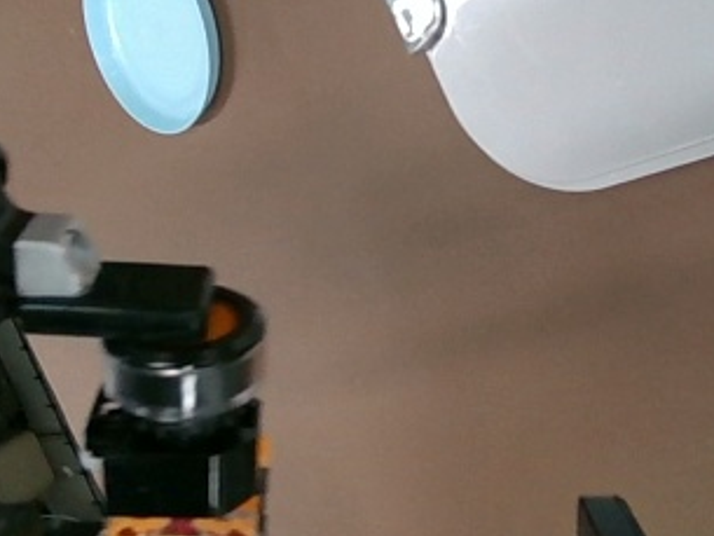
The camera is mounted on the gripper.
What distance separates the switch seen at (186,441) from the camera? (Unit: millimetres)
333
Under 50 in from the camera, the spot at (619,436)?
Yes.
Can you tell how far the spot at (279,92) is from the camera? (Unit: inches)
28.5
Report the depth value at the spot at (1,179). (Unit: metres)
0.301
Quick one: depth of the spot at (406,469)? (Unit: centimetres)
80.3
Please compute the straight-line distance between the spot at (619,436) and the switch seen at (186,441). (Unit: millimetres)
379
